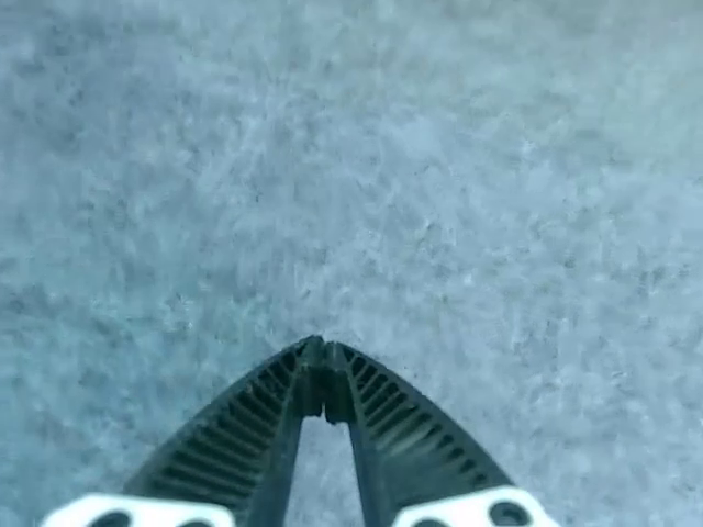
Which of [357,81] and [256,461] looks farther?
[357,81]

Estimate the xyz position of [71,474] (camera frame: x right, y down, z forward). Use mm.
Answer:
(-78, 56, 133)

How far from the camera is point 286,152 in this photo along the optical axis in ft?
0.53

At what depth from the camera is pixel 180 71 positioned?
0.540 ft

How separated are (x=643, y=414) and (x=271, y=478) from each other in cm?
12.3

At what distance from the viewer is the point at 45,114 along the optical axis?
156mm

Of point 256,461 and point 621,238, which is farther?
point 621,238

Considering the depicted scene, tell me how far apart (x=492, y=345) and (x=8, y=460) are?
0.14 m

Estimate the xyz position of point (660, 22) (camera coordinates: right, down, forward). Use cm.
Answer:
(11.7, -9.5, 19.5)

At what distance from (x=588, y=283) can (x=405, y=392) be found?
89mm

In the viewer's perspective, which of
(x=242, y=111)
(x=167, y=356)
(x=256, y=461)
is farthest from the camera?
(x=242, y=111)

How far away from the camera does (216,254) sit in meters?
0.15

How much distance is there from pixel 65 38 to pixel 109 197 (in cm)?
5.9

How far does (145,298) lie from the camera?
145mm

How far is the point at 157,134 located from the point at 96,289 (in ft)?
0.17

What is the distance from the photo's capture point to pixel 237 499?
0.258ft

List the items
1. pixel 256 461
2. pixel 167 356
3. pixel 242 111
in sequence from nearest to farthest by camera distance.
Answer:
pixel 256 461 → pixel 167 356 → pixel 242 111

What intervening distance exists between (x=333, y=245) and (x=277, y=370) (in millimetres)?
53

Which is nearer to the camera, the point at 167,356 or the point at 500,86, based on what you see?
the point at 167,356

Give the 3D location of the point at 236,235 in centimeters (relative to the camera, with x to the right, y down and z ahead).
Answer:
(-3.9, -0.9, 15.3)

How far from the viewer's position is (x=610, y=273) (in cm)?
16.3

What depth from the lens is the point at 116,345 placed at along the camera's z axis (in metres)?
0.14

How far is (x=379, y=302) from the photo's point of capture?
0.15 meters
